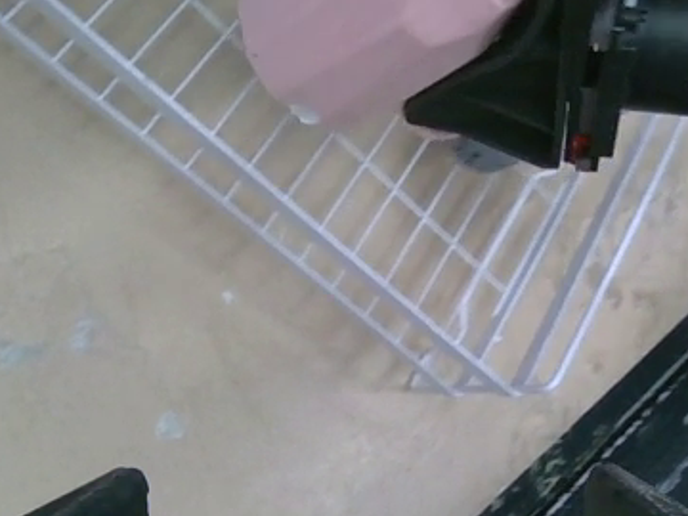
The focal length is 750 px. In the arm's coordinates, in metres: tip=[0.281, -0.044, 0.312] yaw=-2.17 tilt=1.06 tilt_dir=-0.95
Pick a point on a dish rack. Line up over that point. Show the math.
Dish rack: pixel (478, 270)
Where the gripper would land: (90, 466)
Offset right in the picture ≈ 0.260 m
Offset up in the picture ≈ 0.142 m
Picture right, in the arm's axes = (cos(yaw), sin(yaw)) = (cos(-2.17), sin(-2.17)) = (-0.564, -0.826)
Picture up, in the arm's axes = (-sin(yaw), cos(yaw)) = (0.826, -0.564)
Move = offset right × picture right + offset up × picture up = 0.260 × (-0.564, -0.826) + 0.142 × (0.826, -0.564) = (-0.029, -0.295) m
Target = tip + move = (0.281, -0.044) + (-0.029, -0.295) = (0.252, -0.339) m
Length of the move = √((-0.029)² + (-0.295)²) = 0.296 m
Lined up before the move (within 0.02 m)? 0.296 ≥ 0.02, so no
